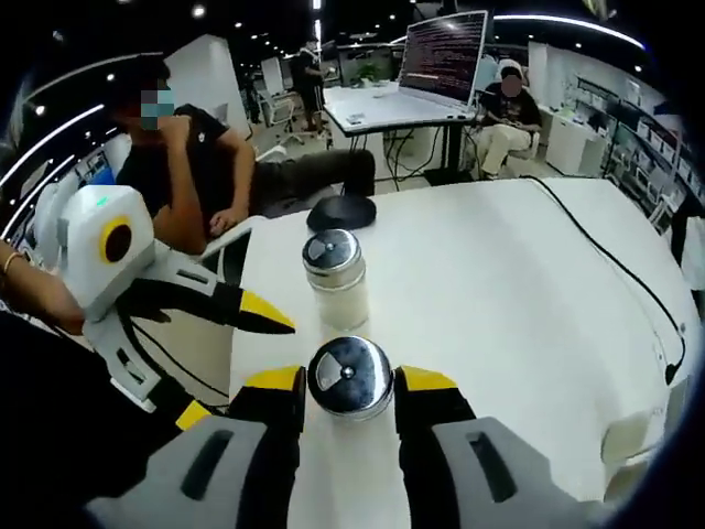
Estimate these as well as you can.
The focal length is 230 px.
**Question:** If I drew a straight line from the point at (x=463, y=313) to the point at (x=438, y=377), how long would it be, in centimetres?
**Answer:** 14.2 centimetres.

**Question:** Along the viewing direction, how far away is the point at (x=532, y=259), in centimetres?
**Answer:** 23.9 centimetres.

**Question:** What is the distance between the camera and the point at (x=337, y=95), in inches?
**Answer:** 68.2 inches.

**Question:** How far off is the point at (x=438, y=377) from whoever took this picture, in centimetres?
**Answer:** 8.9 centimetres.

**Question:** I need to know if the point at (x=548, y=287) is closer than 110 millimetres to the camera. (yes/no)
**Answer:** No.

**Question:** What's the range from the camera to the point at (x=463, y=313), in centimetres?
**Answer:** 21.0 centimetres.

